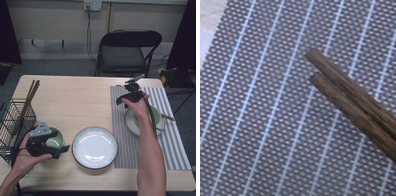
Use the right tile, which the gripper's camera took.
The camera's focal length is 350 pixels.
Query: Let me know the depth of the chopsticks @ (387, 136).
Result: 10.5 cm
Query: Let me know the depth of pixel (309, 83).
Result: 14.7 cm
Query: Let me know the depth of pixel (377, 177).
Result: 14.1 cm
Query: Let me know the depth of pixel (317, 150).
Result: 14.4 cm
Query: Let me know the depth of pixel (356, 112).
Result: 11.8 cm
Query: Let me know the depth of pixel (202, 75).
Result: 15.3 cm
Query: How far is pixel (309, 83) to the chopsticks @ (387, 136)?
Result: 5.1 cm
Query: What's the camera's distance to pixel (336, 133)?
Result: 14.4 cm
